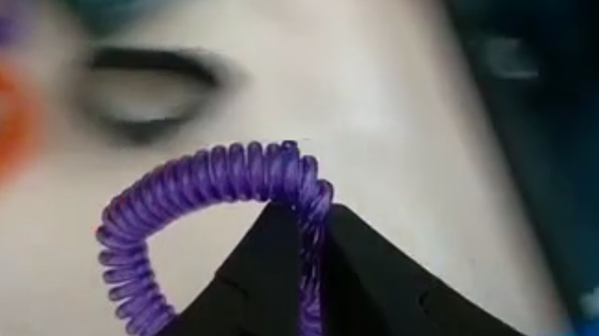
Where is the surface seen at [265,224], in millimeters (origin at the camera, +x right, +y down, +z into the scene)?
(-6, 9, 95)

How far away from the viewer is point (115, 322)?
7.08 inches

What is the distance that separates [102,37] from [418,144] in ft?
0.467

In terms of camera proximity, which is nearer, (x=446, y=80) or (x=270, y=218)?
(x=270, y=218)

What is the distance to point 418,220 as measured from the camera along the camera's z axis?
0.256 meters

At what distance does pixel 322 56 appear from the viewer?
0.254 meters

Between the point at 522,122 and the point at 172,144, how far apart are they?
0.611 ft

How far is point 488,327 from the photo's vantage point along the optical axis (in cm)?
6.7

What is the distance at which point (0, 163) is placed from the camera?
174 mm

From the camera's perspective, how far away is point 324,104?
247mm

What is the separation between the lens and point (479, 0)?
0.315 metres

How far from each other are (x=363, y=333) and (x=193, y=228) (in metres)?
0.135

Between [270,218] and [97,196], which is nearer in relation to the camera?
[270,218]

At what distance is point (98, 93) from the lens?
19.6 centimetres

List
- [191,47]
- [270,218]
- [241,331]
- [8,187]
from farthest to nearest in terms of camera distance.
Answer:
[191,47], [8,187], [270,218], [241,331]

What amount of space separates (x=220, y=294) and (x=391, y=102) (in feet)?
0.681

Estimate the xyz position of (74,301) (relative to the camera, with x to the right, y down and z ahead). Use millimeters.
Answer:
(-67, 40, 175)

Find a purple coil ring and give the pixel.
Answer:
(200, 202)
